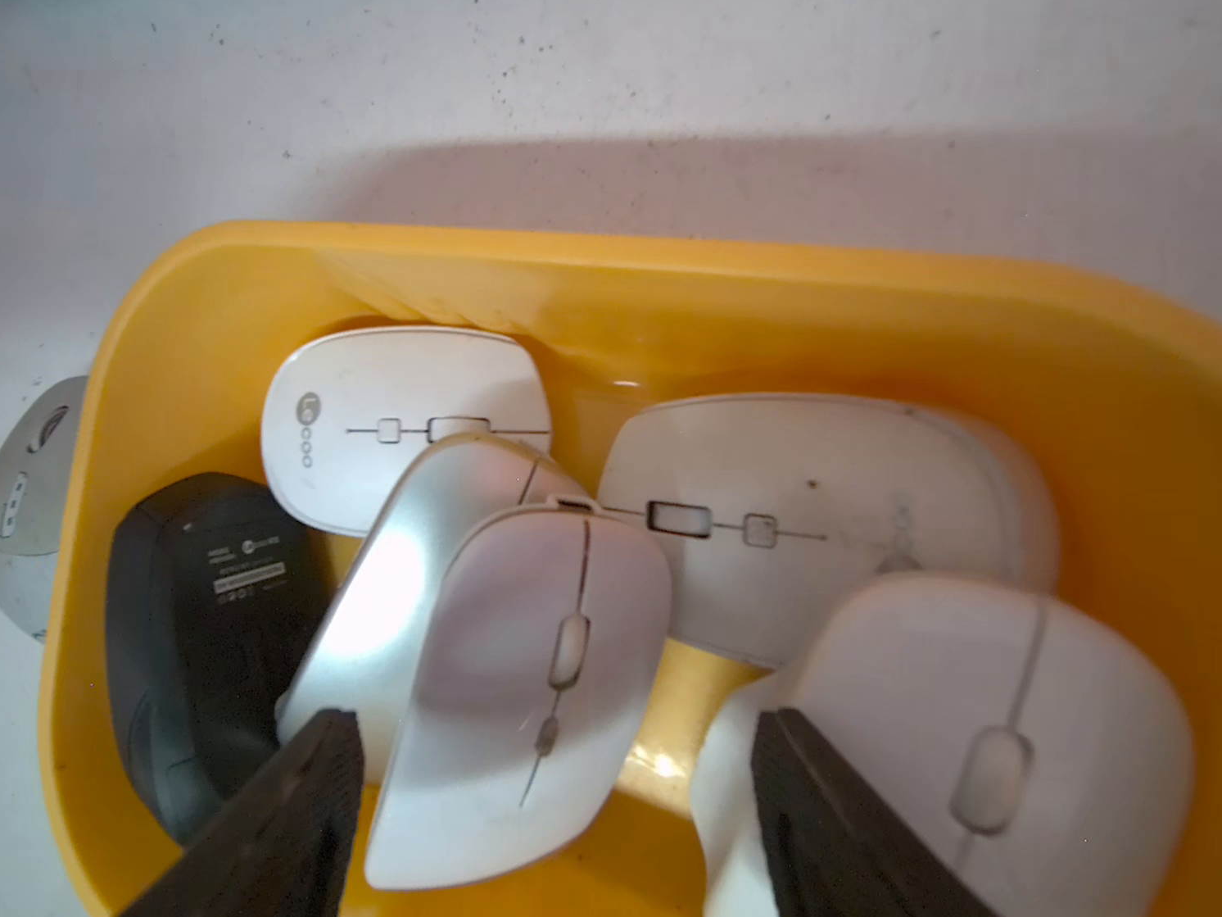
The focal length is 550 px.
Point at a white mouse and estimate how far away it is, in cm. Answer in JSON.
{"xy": [378, 391], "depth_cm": 16.6}
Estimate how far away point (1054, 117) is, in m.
0.139
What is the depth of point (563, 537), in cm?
11.0
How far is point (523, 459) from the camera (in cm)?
12.9
